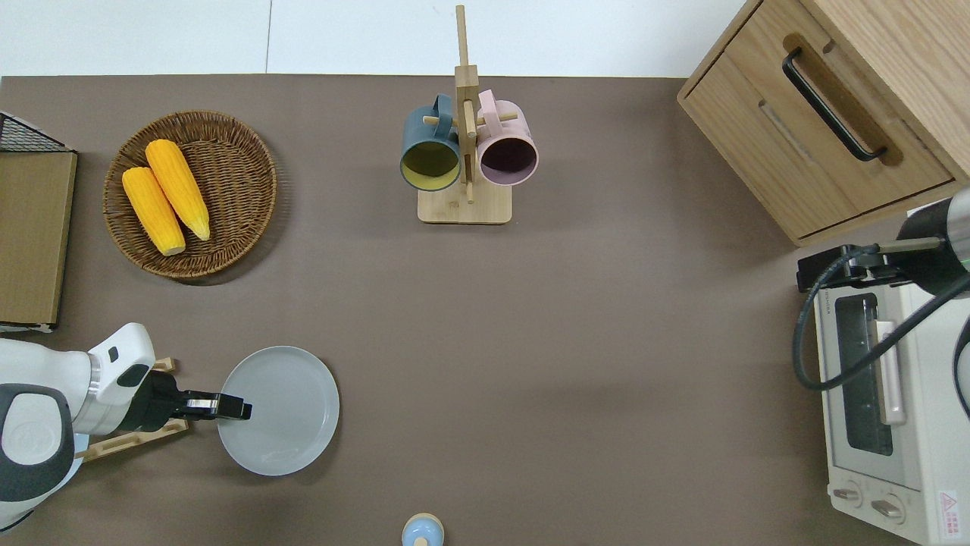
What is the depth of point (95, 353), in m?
0.593
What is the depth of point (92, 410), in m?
0.561
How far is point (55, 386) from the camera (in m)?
0.533
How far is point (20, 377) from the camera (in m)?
0.508
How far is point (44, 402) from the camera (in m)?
0.500
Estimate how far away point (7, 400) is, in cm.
47.5
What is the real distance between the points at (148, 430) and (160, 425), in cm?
1.4
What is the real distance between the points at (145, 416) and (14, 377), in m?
0.140
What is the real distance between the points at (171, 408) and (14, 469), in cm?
18.4
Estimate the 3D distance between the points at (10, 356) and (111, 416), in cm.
11.3
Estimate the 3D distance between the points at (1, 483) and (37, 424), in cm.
5.4
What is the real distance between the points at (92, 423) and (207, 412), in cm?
14.4
